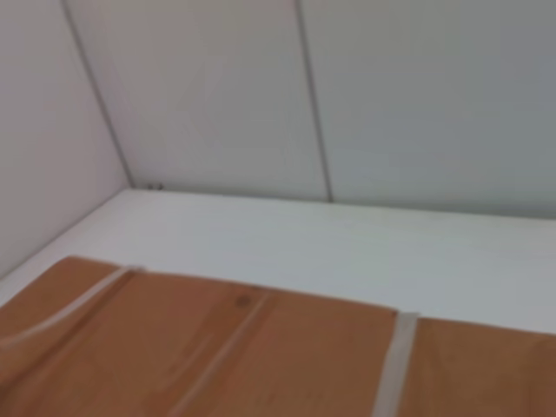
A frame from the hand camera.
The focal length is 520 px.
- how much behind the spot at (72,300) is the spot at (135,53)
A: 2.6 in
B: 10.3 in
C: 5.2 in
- C
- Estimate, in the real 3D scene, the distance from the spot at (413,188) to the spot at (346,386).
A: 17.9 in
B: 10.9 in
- B
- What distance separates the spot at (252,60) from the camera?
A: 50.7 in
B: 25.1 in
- B
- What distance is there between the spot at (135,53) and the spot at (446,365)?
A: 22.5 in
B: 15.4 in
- A
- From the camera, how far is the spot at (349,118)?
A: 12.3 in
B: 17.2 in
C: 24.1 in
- C
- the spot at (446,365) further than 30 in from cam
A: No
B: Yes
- A
